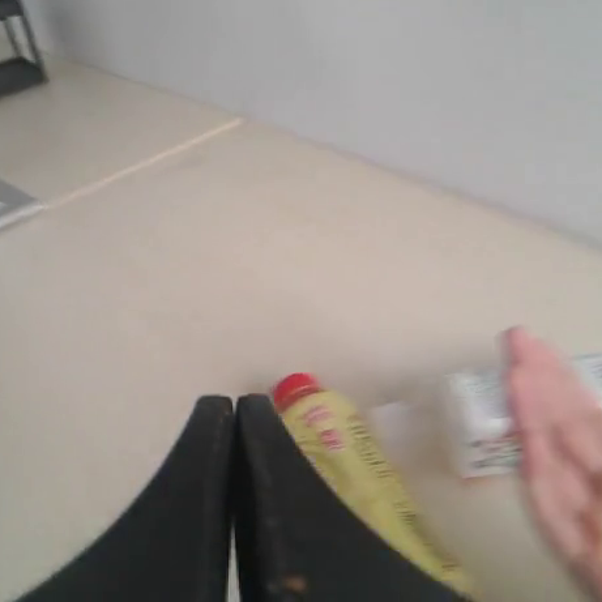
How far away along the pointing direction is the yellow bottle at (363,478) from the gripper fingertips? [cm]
roughly 23.4 centimeters
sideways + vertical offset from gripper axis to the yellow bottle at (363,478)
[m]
0.087 meters to the right and 0.199 meters down
